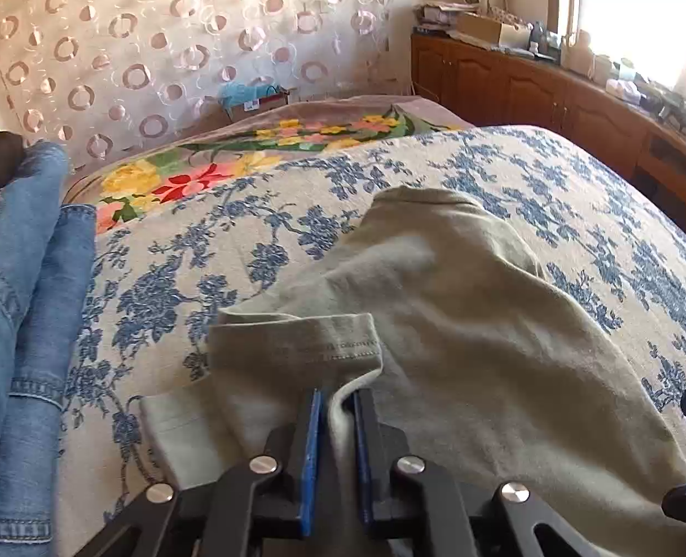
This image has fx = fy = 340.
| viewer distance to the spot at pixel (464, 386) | 12.1 cm |
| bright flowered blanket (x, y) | (207, 176) |
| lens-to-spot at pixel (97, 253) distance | 22.1 cm |
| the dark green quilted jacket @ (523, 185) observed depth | not found |
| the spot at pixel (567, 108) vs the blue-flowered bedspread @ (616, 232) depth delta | 81.6 cm |
